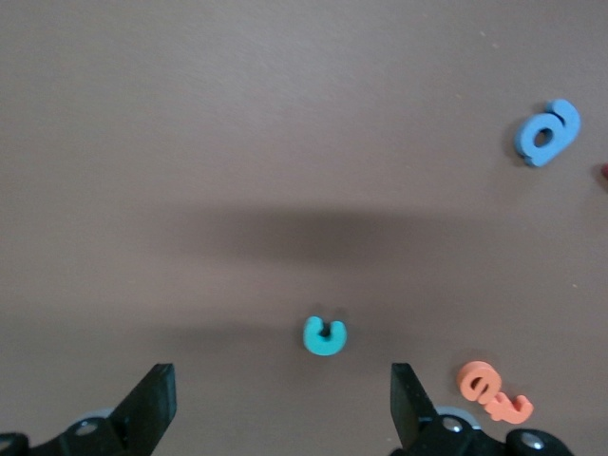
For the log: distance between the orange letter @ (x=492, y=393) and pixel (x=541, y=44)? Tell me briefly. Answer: Best guess: 8.2 inches.
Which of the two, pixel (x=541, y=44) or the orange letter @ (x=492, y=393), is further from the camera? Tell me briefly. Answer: The orange letter @ (x=492, y=393) is farther.
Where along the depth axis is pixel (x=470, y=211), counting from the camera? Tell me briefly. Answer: 8.3 inches.
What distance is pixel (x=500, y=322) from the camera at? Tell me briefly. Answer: 9.0 inches.
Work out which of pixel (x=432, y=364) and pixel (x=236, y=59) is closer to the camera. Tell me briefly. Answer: It's pixel (x=236, y=59).
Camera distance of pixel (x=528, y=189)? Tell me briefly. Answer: Estimated at 8.2 inches.
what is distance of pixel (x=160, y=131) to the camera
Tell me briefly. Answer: Looks like 7.8 inches.
